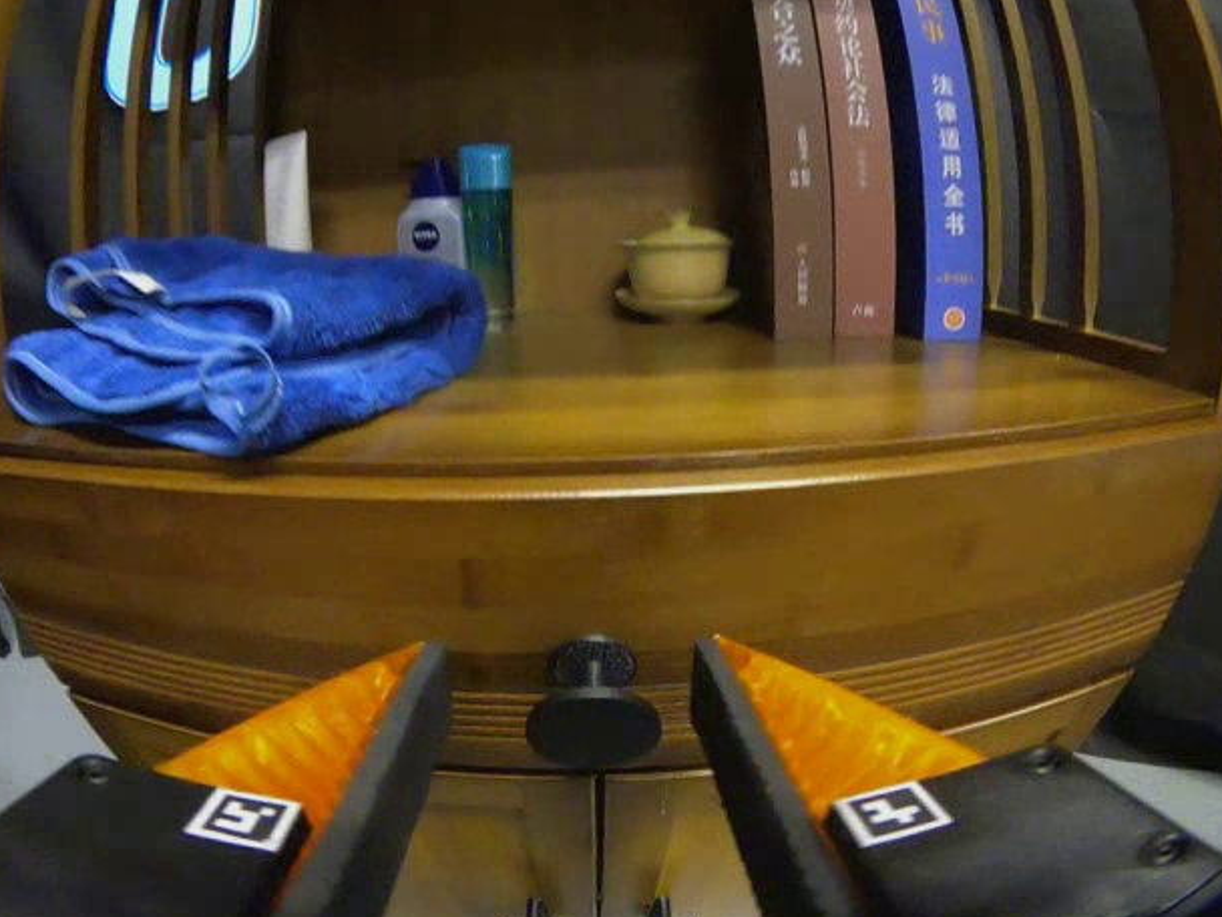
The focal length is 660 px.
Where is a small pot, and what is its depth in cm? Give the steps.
Position in the image: (680, 256)
Opposite edges: (627, 260), (729, 252)
Span in the image = sqrt((729 - 627)^2 + (260 - 252)^2) = 102 px
Real span: about 6.8 cm
Depth = focal length * real span / span in the image = 660 * 6.8 / 102 = 44.0 cm
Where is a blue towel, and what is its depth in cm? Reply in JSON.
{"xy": [232, 346], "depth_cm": 21.1}
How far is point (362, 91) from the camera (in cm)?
47.4
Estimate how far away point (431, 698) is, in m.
0.123
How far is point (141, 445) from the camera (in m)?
0.194
